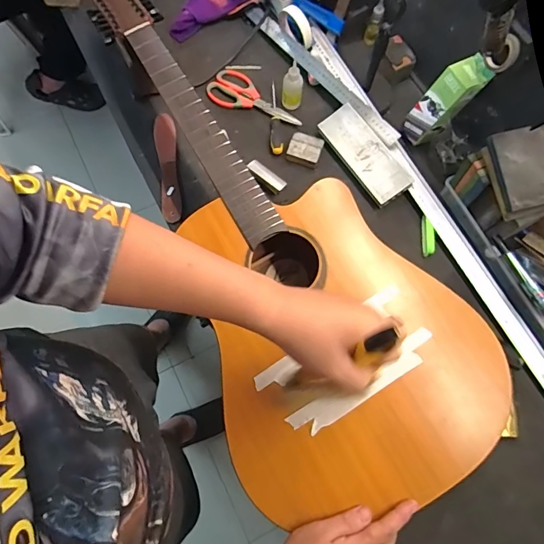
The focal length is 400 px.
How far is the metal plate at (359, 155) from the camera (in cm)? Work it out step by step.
Edge pixels: (331, 114), (398, 195)
Real span across the view: about 19.6 cm
Span in the image = sqrt((398 - 331)^2 + (195 - 114)^2) = 105 px
Depth = focal length * real span / span in the image = 400 * 19.6 / 105 = 74.7 cm
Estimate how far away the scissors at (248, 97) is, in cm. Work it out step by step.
Edge pixels: (207, 97), (299, 120)
Real span across the view: about 19.1 cm
Span in the image = sqrt((299 - 207)^2 + (120 - 97)^2) = 95 px
Depth = focal length * real span / span in the image = 400 * 19.1 / 95 = 80.4 cm
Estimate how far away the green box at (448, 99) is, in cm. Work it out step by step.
Edge pixels: (483, 58), (407, 138)
Real span across the view: about 19.6 cm
Span in the image = sqrt((483 - 407)^2 + (138 - 58)^2) = 110 px
Depth = focal length * real span / span in the image = 400 * 19.6 / 110 = 71.3 cm
